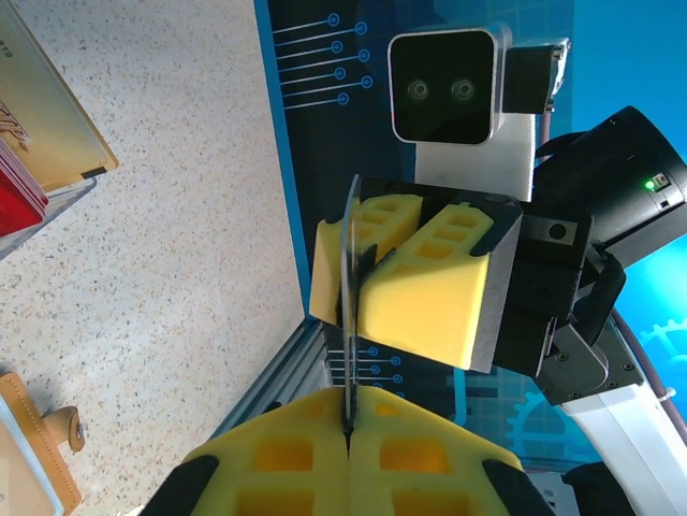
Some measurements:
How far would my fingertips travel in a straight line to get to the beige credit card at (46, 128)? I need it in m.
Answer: About 0.200 m from the beige credit card at (46, 128).
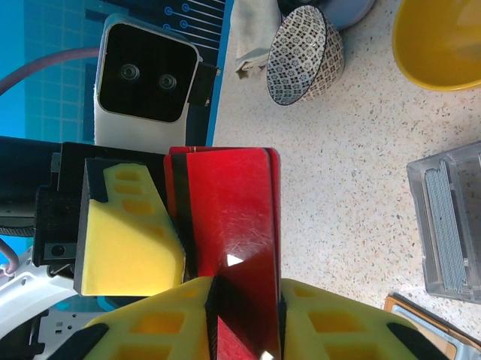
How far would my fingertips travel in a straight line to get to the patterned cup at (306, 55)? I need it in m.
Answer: About 0.380 m from the patterned cup at (306, 55).
